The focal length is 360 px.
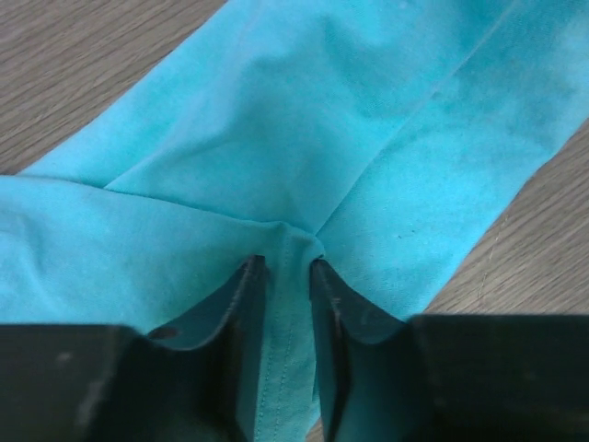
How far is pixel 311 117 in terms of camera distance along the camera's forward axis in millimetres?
138

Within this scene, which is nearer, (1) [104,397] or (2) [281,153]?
(1) [104,397]

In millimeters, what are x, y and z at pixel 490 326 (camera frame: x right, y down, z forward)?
(19, 10, 35)

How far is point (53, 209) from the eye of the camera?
13.7cm

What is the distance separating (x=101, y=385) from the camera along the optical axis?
31 mm

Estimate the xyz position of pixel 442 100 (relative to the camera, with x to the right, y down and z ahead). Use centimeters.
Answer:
(6.1, -5.1, 14.9)

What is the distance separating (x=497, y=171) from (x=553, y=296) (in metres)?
0.065

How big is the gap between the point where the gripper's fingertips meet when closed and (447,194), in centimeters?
7.5

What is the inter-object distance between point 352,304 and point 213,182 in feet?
0.247

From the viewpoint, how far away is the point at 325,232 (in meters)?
0.149

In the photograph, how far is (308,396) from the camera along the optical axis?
0.483ft

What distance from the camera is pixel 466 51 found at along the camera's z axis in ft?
0.463

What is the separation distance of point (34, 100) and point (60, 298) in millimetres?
86

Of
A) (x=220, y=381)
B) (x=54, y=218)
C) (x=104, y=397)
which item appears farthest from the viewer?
(x=54, y=218)

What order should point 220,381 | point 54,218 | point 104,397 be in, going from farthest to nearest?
1. point 54,218
2. point 220,381
3. point 104,397

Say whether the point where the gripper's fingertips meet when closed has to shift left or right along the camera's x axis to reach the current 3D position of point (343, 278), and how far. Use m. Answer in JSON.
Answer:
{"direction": "right", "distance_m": 0.023}

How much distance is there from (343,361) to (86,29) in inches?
6.75

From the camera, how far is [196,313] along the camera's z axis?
87 mm

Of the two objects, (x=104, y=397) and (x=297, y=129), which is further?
(x=297, y=129)

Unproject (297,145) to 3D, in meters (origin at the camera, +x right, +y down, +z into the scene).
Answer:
(0.001, -0.030, 0.140)

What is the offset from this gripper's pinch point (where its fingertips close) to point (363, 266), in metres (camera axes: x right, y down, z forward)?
(0.031, 0.000, 0.001)

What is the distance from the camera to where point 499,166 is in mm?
155

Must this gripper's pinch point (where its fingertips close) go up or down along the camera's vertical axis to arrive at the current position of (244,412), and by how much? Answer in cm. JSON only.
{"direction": "down", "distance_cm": 2.8}

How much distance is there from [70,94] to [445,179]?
164 millimetres

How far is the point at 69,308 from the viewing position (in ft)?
0.441

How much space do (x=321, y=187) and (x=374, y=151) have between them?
0.084 ft
